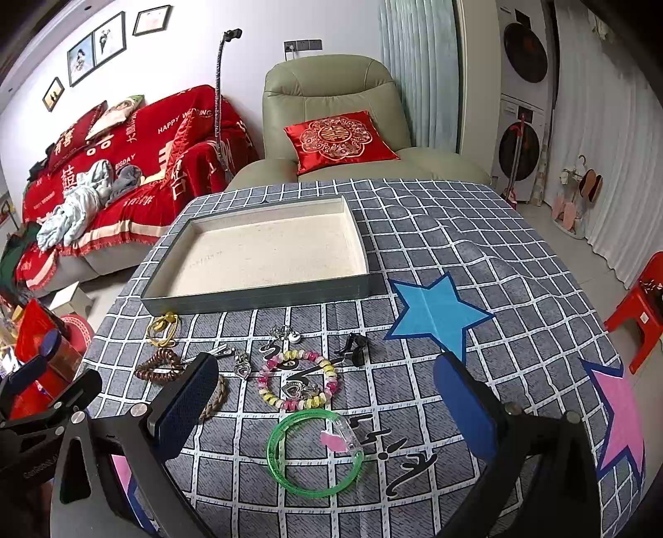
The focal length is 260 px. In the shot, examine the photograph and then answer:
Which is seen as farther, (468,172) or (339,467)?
(468,172)

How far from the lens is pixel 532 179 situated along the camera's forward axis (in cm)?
145.2

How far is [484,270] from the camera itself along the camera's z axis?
0.301m

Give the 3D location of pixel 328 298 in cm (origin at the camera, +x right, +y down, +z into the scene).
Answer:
(0.5, 1.8, 28.3)

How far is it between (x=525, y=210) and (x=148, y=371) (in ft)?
7.730

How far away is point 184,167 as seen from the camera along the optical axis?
2.698 feet

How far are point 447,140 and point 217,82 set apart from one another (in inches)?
42.20

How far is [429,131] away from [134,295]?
1.401 m

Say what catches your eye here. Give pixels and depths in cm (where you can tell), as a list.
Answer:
- red stool (638, 311)
- brown coil bracelet (160, 366)
- pink-yellow bead bracelet (299, 379)
- black clip (354, 348): 23.9 cm
- yellow cord bracelet (163, 329)
- green bangle (314, 451)

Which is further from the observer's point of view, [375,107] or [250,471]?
[375,107]

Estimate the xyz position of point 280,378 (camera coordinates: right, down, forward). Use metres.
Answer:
(-0.041, 0.089, 0.221)

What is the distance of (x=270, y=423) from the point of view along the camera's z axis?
7.42 inches

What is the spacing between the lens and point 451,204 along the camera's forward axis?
447 mm

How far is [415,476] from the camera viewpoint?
0.143 metres

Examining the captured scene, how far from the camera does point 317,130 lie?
3.164 ft

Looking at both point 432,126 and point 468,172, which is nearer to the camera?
point 468,172

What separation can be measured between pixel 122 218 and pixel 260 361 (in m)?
1.193

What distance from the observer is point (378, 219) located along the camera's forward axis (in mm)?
413
